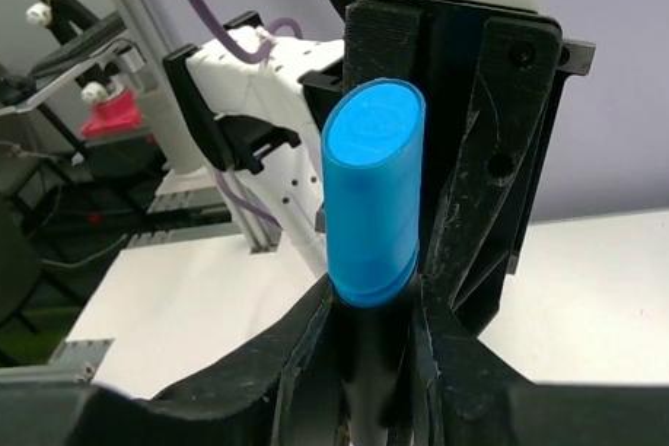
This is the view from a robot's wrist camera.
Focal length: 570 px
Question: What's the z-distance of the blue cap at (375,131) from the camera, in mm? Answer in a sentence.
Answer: From the viewpoint of this photo, the blue cap at (375,131) is 94 millimetres away.

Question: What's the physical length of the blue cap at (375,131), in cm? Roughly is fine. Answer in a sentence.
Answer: Lengthwise, the blue cap at (375,131) comes in at around 4 centimetres.

